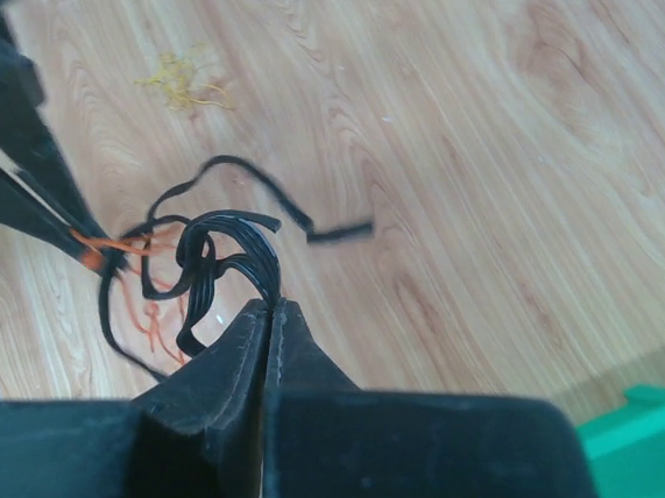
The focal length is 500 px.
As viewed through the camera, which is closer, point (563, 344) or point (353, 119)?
point (563, 344)

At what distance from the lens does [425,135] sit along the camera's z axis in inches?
16.73

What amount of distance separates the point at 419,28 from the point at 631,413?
337mm

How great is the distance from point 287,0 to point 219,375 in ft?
1.50

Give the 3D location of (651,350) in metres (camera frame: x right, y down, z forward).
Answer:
(0.227, 0.073, 0.377)

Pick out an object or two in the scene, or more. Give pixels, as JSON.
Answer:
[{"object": "flat black cable", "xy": [207, 247]}]

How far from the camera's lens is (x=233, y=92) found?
0.45 m

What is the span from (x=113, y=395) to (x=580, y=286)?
14.98 inches

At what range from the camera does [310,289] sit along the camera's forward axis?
407 mm

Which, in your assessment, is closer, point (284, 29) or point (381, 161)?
point (381, 161)

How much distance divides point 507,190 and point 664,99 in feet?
0.46

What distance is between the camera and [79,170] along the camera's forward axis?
1.471 ft

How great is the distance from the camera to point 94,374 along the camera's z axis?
0.41m

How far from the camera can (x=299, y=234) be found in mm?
417

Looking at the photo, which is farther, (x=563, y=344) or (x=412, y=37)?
(x=412, y=37)

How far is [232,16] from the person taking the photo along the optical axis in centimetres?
46.6

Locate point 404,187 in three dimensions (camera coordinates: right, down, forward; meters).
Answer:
(0.058, -0.050, 0.417)

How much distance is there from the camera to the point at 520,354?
38.4 cm
